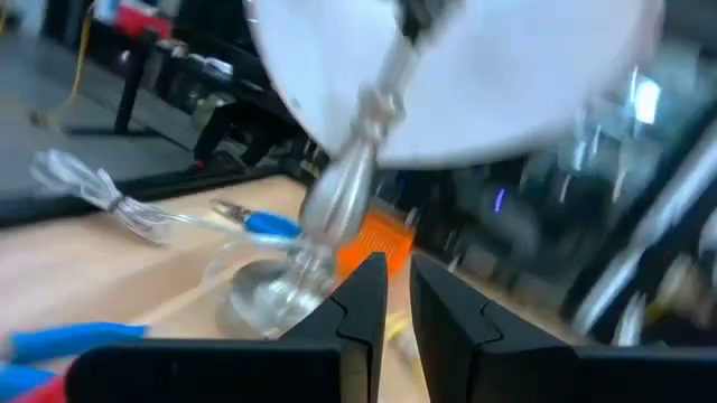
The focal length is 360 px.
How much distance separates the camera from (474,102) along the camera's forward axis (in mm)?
339

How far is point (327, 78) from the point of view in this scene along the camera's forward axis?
12.07 inches

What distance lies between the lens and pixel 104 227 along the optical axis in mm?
385

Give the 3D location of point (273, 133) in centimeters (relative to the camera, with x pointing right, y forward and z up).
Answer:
(-53.9, 222.2, 44.0)

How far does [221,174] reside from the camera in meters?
0.634

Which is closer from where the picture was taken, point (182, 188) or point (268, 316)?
point (268, 316)

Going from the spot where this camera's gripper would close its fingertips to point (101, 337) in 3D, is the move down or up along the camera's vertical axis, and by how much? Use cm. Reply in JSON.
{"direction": "down", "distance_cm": 7.3}

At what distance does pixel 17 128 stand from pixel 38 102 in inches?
24.55

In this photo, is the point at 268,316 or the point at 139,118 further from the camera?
the point at 139,118

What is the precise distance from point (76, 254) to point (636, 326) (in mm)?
844

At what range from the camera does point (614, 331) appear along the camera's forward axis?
687 mm

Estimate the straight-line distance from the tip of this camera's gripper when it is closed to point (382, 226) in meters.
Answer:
0.516

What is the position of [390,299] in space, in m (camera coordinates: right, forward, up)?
(0.041, 0.520, -0.135)

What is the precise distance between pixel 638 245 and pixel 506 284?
9.73 inches

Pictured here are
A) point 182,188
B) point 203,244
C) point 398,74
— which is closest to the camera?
point 398,74

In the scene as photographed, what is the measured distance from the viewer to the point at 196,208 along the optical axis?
510mm

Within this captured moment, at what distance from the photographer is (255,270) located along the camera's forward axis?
0.374m

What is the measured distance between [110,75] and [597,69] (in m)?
4.521

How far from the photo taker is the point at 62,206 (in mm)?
366

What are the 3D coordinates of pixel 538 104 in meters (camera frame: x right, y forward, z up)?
(0.157, 0.321, 0.090)

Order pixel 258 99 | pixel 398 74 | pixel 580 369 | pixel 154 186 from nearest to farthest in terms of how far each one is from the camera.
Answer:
pixel 580 369 < pixel 398 74 < pixel 154 186 < pixel 258 99

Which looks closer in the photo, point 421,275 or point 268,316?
point 421,275

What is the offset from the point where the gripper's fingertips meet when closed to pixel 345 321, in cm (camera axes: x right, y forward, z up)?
(-1.3, -4.5, -0.2)

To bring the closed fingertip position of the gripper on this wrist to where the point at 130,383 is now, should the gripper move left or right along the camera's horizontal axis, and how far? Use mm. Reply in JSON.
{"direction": "left", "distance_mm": 33}

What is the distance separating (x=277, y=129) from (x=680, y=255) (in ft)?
6.521

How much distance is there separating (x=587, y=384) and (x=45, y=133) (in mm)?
3224

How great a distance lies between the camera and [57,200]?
14.49 inches
